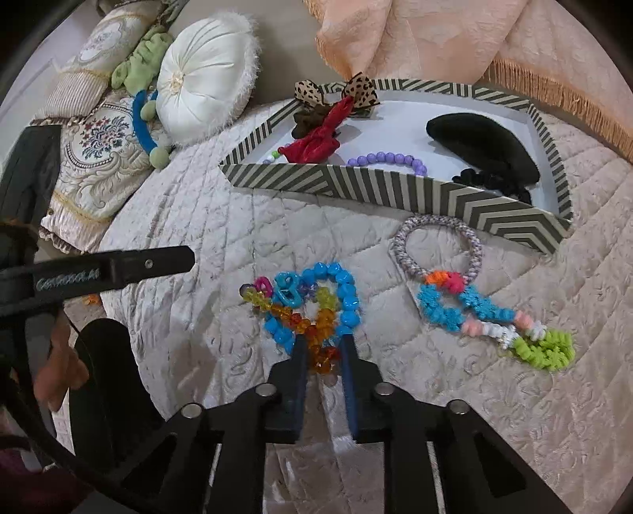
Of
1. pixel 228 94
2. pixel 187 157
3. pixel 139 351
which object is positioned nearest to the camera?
pixel 139 351

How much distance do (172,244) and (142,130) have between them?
0.565 metres

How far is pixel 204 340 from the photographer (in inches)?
6.58

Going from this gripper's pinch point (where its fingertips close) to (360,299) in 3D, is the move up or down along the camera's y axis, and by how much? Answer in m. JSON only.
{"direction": "up", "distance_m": 0.025}

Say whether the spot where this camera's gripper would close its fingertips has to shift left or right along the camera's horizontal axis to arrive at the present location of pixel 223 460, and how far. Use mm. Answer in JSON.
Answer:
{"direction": "left", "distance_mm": 26}

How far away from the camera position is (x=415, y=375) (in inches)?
4.38

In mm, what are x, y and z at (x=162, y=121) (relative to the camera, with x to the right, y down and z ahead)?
(-446, -455, 480)

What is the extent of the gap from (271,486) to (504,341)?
150mm

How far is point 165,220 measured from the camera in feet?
1.002

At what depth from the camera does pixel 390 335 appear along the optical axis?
0.417ft

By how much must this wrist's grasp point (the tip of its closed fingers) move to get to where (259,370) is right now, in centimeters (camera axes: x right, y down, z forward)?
(-3.7, 1.9, 1.2)

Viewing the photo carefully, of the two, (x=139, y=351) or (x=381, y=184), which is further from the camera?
(x=139, y=351)

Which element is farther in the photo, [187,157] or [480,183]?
[187,157]

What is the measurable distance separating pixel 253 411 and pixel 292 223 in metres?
0.160

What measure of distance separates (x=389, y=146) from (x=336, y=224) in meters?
0.113

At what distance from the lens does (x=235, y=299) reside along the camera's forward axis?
176mm

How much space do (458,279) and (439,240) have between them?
0.041 m

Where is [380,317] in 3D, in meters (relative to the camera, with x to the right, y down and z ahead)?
(0.035, 0.021, 0.135)

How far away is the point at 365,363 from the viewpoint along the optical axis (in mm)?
97

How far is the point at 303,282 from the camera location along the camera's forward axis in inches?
6.20

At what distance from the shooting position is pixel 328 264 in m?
0.160

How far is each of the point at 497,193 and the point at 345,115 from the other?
0.175 metres

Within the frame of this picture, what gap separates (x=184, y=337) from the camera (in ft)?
0.578

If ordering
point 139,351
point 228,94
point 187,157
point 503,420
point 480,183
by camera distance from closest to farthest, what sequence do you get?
point 503,420 → point 480,183 → point 139,351 → point 228,94 → point 187,157

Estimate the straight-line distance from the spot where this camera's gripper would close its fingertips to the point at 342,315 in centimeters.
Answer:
2.3

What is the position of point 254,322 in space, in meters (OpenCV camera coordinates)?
(-0.043, 0.029, 0.160)

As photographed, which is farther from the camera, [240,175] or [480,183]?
[240,175]
